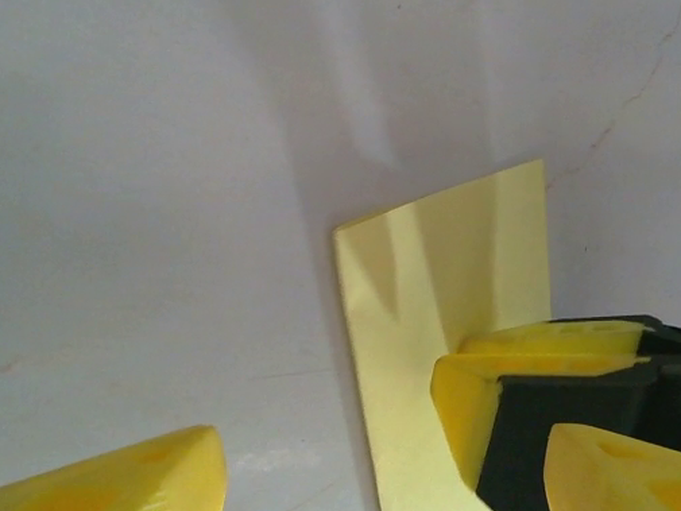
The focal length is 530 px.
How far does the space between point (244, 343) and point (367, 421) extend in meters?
0.06

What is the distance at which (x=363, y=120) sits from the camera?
0.502 feet

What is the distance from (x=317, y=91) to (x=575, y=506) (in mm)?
113

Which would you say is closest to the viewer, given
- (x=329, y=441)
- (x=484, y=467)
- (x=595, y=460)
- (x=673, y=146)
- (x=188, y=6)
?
(x=595, y=460)

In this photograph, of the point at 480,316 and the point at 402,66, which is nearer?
the point at 402,66

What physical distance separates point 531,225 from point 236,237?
0.12 meters

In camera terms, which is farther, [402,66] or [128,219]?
[402,66]

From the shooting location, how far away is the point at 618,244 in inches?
9.40

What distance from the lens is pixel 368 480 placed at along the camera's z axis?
183 mm

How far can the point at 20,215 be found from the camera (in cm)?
11.4

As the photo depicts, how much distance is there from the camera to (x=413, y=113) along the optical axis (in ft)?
0.53

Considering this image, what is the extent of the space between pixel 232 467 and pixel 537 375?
89 mm

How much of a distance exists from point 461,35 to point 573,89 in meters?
0.06

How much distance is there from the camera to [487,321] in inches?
7.85

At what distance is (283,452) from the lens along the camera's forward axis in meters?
0.16

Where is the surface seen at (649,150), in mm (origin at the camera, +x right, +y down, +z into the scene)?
(144, -49, 237)

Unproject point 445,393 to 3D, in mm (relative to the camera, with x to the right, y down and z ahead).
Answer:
(34, 44, 169)

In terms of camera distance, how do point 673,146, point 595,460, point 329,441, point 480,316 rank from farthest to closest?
point 673,146 → point 480,316 → point 329,441 → point 595,460

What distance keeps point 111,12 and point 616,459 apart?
0.13 meters

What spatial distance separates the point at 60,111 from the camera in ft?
0.37

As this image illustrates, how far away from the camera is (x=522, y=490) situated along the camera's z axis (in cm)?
14.1

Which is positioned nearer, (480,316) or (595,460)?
(595,460)

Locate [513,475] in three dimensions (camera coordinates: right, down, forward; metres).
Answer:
(0.047, 0.060, 0.142)
